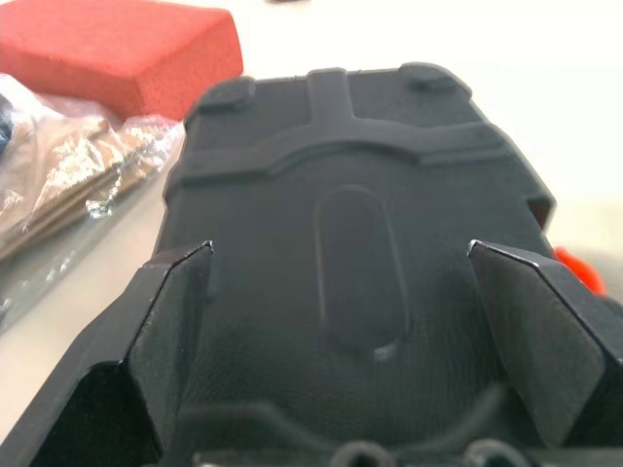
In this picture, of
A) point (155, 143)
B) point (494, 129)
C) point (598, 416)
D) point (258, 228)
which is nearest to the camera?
point (598, 416)

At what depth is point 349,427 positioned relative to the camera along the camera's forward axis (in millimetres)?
81

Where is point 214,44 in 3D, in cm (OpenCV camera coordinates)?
(-7.3, -14.4, 28.9)

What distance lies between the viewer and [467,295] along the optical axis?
9.9 centimetres

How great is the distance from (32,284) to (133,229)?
51 mm

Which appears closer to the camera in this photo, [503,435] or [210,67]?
[503,435]

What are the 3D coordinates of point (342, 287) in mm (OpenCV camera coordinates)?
(8, 14, 103)

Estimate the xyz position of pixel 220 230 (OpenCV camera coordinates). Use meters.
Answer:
(-0.028, -0.002, 0.121)

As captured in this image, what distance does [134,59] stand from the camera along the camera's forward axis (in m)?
0.25

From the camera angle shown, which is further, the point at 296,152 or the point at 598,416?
the point at 296,152

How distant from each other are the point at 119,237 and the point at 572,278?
0.20 meters

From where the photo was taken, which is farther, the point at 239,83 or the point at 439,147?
the point at 239,83

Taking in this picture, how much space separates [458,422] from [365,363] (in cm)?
2.3

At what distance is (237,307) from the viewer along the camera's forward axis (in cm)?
10.1

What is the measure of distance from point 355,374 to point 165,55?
0.25 m

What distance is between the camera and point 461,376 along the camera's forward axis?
8.6 cm

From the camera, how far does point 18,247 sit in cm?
17.4

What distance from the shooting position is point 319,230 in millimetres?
117

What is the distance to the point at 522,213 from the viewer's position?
118mm

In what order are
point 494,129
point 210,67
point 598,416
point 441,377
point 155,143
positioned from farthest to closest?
1. point 210,67
2. point 155,143
3. point 494,129
4. point 441,377
5. point 598,416

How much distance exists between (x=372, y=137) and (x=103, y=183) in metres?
0.15

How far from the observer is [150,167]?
0.725 ft

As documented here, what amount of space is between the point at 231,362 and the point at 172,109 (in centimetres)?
22.2
